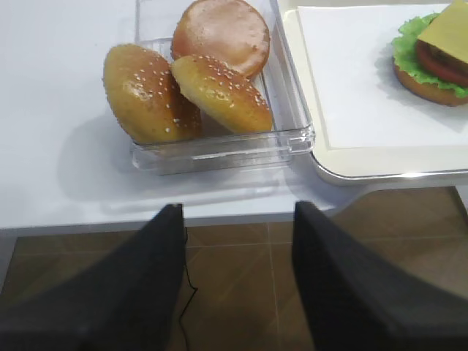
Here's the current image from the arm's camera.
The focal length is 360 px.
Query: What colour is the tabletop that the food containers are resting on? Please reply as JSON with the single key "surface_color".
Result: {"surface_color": "white"}
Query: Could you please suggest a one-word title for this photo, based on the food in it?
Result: Burgers
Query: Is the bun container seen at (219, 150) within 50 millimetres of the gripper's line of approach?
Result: yes
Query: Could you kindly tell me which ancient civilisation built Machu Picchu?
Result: The Inca civilisation
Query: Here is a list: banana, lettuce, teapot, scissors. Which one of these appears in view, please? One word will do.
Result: Lettuce
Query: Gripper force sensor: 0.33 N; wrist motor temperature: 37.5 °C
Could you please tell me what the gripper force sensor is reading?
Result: The gripper force sensor is reading 0.33 N.
